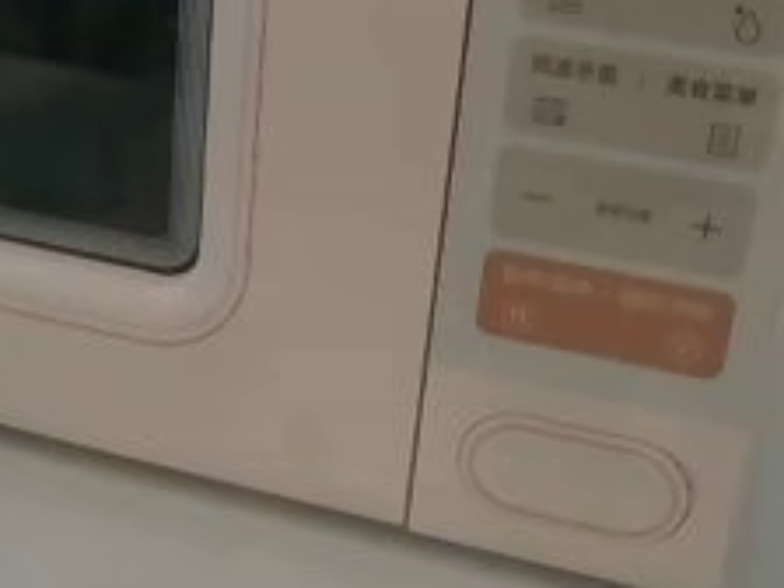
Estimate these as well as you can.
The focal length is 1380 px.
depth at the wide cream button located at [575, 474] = 0.342 m
